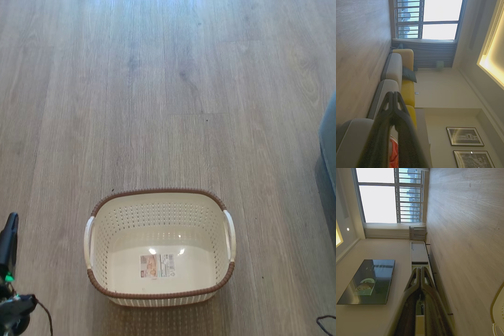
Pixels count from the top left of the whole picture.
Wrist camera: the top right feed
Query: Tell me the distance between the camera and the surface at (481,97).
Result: approx. 357 centimetres
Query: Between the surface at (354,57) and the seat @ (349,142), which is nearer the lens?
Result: the seat @ (349,142)
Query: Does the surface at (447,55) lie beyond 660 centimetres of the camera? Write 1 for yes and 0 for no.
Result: 0
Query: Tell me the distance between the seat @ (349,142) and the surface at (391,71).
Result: approx. 165 centimetres
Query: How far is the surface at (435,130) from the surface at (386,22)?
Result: approx. 281 centimetres
